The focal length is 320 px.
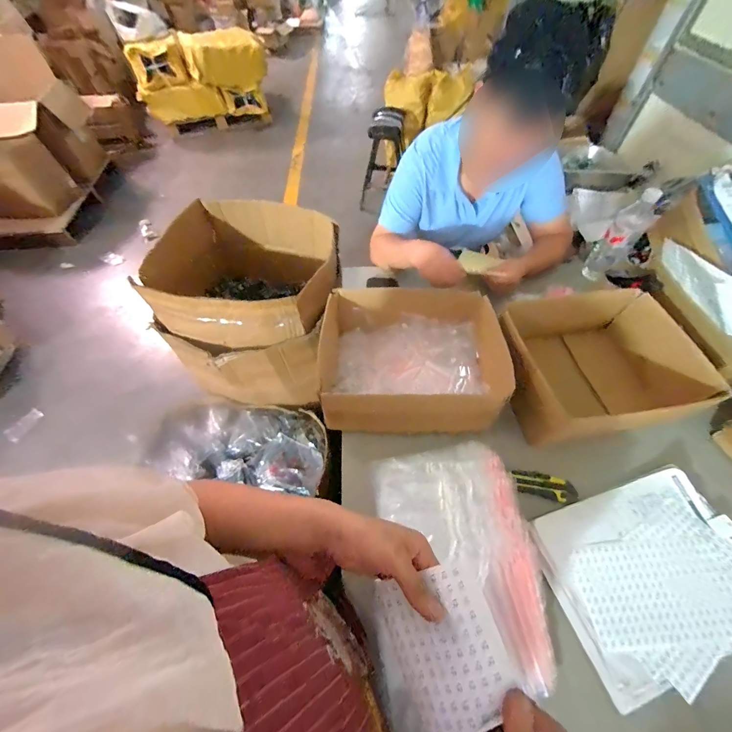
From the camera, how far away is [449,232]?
0.92 m

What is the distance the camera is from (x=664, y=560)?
49.5cm

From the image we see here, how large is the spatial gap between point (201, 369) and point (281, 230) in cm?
49.7

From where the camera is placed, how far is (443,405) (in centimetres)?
57.3

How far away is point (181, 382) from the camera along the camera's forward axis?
1.70m

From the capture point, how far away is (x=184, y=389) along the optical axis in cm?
169.7

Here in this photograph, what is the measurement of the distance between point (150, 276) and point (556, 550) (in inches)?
46.56

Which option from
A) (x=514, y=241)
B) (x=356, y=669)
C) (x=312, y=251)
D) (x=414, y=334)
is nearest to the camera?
(x=356, y=669)

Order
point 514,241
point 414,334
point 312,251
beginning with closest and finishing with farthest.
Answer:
point 414,334 < point 312,251 < point 514,241

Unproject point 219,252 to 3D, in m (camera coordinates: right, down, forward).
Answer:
(-0.467, -0.363, 1.025)

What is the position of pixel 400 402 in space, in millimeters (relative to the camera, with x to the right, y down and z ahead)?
(64, 68, 589)

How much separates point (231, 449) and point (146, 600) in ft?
3.13

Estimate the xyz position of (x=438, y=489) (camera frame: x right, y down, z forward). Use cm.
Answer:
(12.7, 21.5, 55.9)

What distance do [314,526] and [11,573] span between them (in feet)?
0.80

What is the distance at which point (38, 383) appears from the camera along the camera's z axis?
5.296 ft

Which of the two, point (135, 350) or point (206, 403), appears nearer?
point (206, 403)

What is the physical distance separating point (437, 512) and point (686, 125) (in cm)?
147.5

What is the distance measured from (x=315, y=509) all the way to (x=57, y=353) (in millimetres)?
2031

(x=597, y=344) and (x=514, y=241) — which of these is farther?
(x=514, y=241)

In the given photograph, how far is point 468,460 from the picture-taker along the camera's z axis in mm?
567

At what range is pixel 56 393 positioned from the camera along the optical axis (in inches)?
63.11

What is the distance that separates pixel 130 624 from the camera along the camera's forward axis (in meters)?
0.17

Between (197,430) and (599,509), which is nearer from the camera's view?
(599,509)
